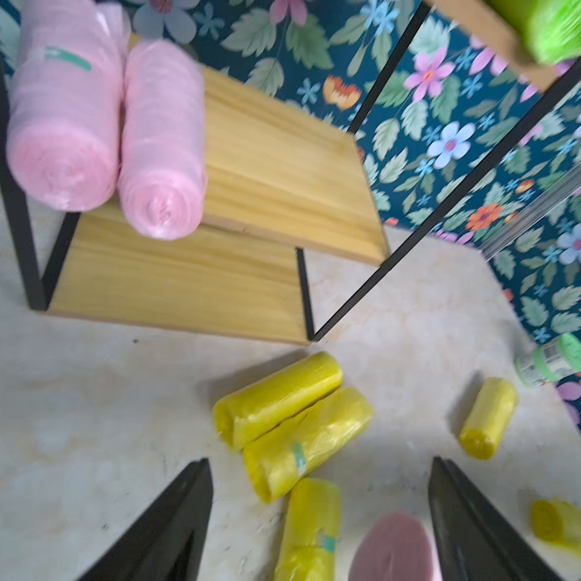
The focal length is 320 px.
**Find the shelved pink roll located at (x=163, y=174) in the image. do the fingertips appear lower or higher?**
lower

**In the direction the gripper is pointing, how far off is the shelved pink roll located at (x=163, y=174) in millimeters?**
118mm

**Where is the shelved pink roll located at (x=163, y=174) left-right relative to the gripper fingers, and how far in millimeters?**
left by 87mm

